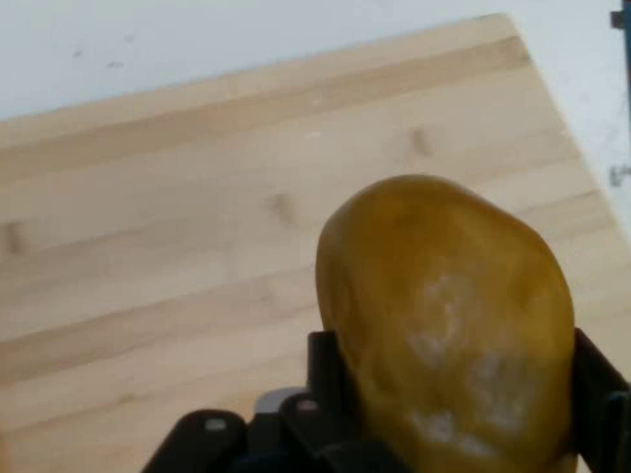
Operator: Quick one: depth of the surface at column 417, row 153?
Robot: It's about 19.0 inches away.
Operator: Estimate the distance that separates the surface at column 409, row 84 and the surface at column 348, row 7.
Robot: Around 3.4 inches.
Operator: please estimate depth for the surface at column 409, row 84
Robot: About 19.9 inches from the camera.
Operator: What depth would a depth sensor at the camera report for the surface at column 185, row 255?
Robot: About 17.6 inches from the camera.
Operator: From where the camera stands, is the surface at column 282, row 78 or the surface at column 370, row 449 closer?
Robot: The surface at column 370, row 449 is nearer.
